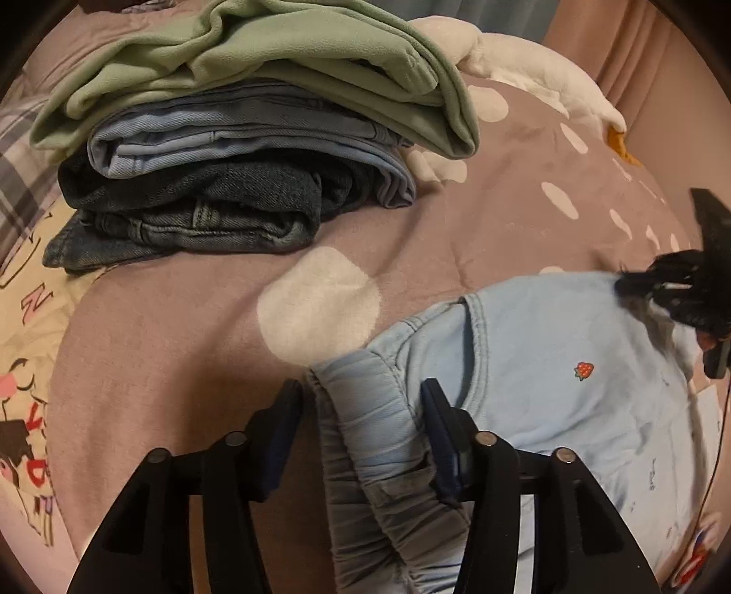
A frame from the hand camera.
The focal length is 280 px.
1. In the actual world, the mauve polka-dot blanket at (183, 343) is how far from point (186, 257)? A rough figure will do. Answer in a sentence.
The distance from the mauve polka-dot blanket at (183, 343) to point (186, 257) is 5 centimetres.
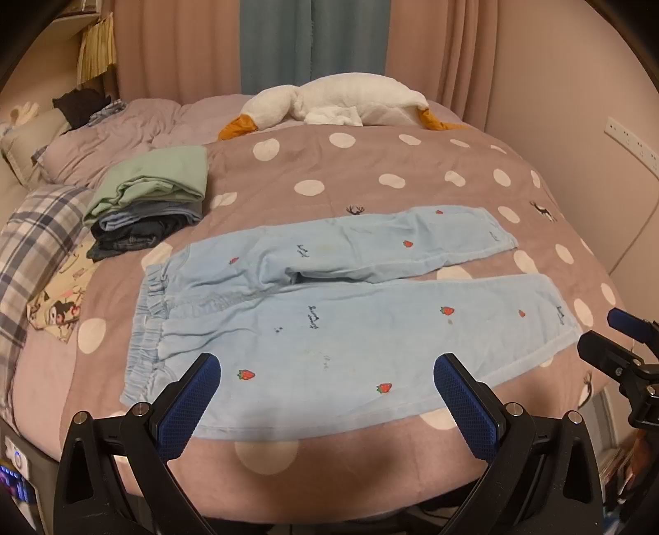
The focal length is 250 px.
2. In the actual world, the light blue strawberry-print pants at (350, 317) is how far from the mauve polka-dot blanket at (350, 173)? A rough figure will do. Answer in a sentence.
The distance from the light blue strawberry-print pants at (350, 317) to the mauve polka-dot blanket at (350, 173) is 40 centimetres.
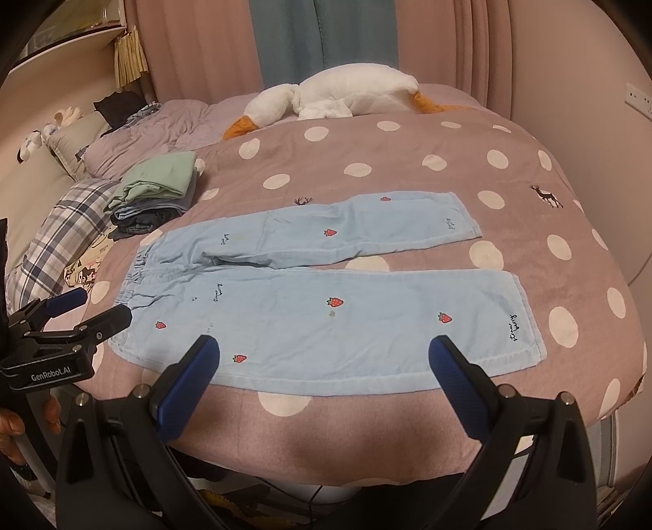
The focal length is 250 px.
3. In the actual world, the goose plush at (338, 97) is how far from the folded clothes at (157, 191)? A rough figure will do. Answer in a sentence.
The distance from the goose plush at (338, 97) to the folded clothes at (157, 191) is 62 centimetres.
